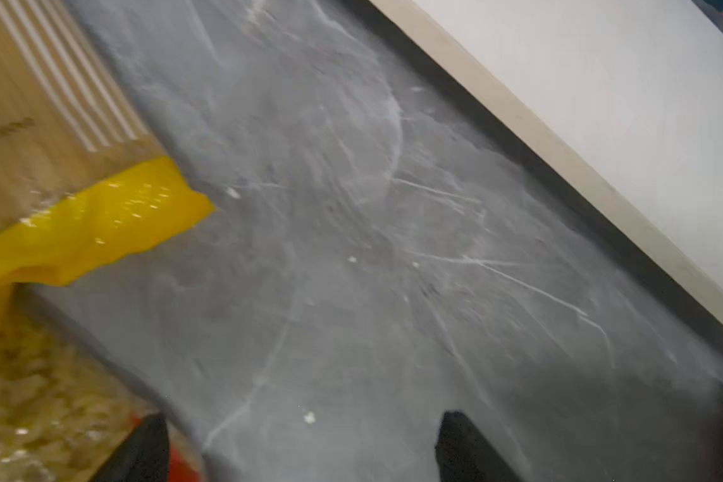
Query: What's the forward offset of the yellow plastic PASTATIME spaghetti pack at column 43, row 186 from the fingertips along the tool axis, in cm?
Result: 7.3 centimetres
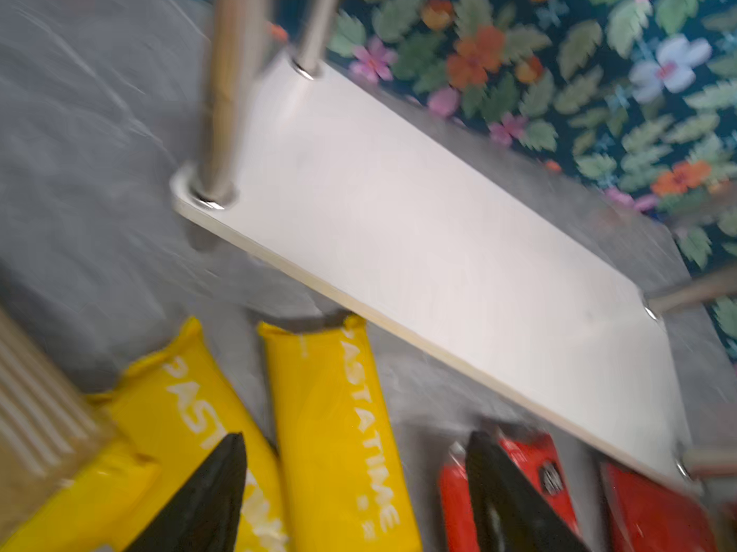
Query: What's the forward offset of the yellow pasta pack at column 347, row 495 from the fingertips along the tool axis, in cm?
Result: 6.8 centimetres
